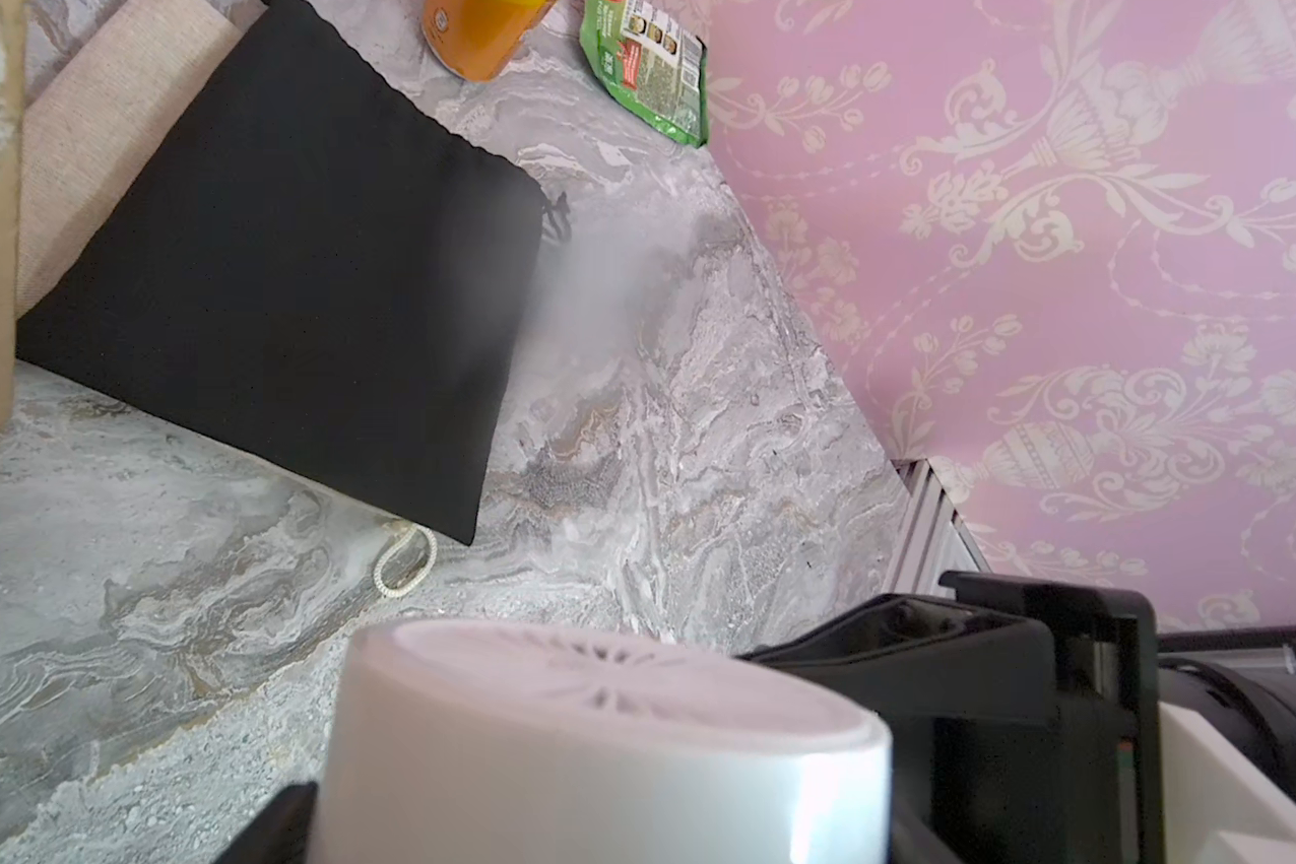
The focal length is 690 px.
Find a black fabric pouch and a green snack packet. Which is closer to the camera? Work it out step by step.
Black fabric pouch: pixel (294, 295), depth ≈ 35.0 cm
Green snack packet: pixel (645, 59), depth ≈ 61.1 cm
Comparison: 35.0 < 61.1
Answer: black fabric pouch
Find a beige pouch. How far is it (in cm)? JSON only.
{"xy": [104, 114], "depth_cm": 32.8}
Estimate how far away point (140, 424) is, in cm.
31.0
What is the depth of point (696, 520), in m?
0.523
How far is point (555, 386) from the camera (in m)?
0.469
